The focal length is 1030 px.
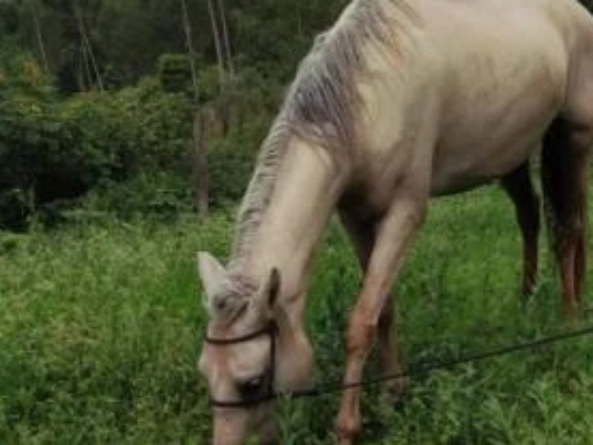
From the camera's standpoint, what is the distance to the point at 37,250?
851cm

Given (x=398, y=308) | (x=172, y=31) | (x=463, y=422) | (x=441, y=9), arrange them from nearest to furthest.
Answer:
(x=463, y=422)
(x=441, y=9)
(x=398, y=308)
(x=172, y=31)

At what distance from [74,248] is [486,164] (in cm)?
421

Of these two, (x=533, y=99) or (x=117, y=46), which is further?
(x=117, y=46)

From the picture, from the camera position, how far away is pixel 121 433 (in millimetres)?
4217

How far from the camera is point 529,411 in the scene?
4123 mm

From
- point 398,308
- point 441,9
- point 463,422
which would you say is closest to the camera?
point 463,422

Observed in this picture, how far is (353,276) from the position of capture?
19.4 ft

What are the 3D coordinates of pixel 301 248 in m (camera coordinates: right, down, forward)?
(0.02, 0.09, 3.78)

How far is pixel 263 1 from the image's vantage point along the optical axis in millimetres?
48764

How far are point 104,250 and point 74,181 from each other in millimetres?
8005

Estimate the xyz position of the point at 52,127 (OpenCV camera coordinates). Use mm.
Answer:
(-3469, -1348, 14846)

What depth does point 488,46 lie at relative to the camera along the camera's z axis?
4.75 meters

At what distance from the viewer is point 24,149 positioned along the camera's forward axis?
14683 millimetres

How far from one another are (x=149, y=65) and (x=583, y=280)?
1983 inches

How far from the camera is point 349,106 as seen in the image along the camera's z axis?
4.03 m

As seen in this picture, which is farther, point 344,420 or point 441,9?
point 441,9

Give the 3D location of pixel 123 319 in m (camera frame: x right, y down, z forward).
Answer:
(-0.89, 0.50, 5.33)

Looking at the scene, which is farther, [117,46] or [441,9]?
[117,46]

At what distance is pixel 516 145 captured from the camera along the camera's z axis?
4971 mm

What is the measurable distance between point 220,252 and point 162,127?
963 centimetres

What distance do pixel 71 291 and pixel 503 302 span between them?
2609 millimetres

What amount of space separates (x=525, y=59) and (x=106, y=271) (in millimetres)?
3257
